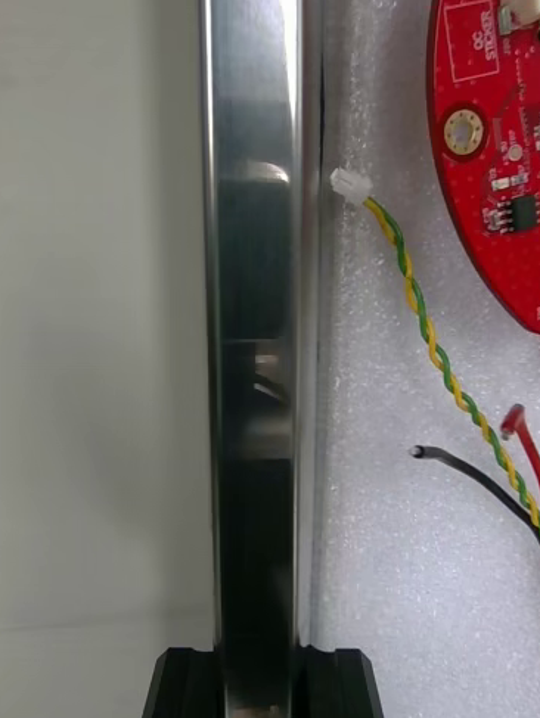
So how far away from us is the spot at pixel <499, 715> in this picture in centimetres? Tell me briefly.
Answer: I'd say 13.7 cm.
Find which of the spot at pixel <492, 661> and the spot at pixel <382, 67> lies farther from the camera. Tell me briefly.
Answer: My answer is the spot at pixel <492, 661>.
How far off is the spot at pixel <152, 168> from whoever took this picture in centimetres? Tell me briefly.
Answer: It's roughly 10.6 cm from the lens.
What is the distance between the camera and the spot at pixel <87, 87> in centimetres? Tell me briefly.
Answer: Looks like 10.2 cm.
So how far away from us is the spot at pixel <366, 274> in this picture in centimetres? Tell me briefly.
Answer: Looks like 11.2 cm.
In this picture, how far from the camera is the spot at pixel <527, 367> in centimetres? Tell me briefly.
Answer: Its depth is about 11.7 cm.
